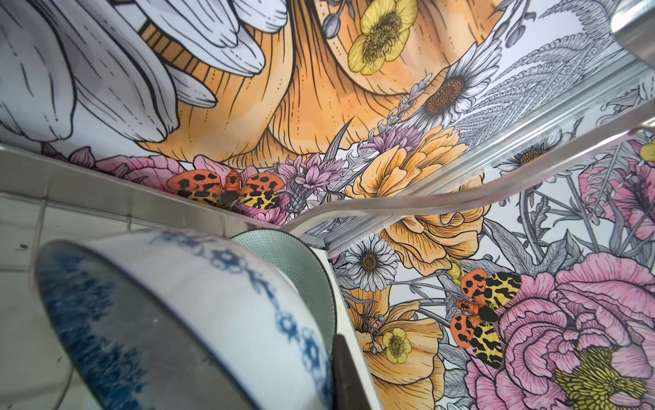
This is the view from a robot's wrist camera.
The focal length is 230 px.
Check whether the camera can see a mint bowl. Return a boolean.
True
